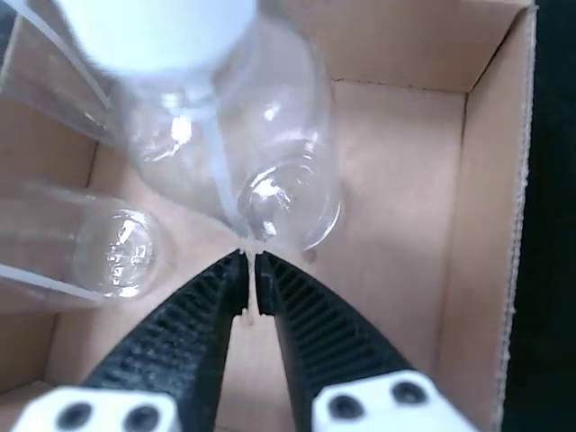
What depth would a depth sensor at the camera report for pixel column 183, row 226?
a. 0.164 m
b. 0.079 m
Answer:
a.
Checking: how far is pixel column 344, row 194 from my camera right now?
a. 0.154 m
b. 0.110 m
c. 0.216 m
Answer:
a.
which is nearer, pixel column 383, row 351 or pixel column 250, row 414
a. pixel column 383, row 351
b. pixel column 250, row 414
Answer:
a.
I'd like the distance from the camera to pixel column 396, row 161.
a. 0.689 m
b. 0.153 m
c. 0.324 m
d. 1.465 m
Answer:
b.
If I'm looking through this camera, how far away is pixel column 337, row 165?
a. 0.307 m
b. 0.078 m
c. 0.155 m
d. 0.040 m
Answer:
c.
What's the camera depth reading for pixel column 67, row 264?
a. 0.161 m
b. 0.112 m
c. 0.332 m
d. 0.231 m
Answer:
a.
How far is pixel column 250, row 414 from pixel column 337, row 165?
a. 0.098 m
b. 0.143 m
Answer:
a.
